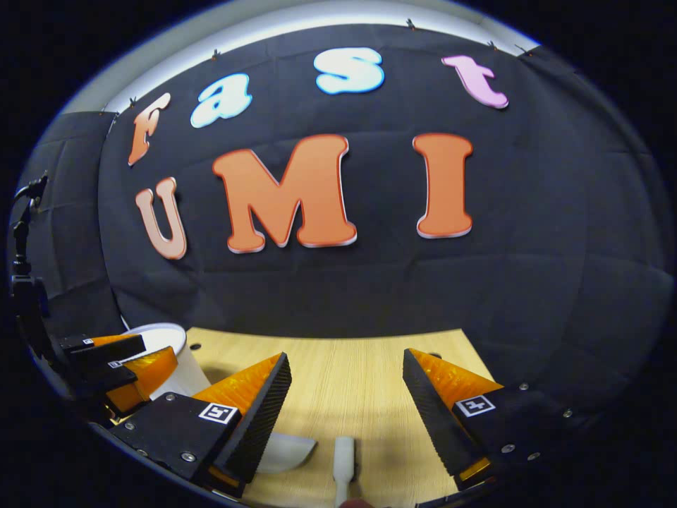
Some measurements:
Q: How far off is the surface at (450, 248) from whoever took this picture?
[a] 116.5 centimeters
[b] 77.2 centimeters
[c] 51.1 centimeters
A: [c]
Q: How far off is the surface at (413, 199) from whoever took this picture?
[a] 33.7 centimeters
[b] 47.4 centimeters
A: [b]
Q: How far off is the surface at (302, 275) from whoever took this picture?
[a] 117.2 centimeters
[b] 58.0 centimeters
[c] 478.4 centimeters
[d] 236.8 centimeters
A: [b]
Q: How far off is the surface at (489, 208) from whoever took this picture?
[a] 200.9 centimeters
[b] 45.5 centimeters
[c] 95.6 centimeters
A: [b]
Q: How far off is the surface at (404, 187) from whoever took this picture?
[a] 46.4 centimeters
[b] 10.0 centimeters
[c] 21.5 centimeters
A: [a]
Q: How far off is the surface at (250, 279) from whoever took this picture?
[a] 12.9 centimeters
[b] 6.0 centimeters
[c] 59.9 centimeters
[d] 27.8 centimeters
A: [c]
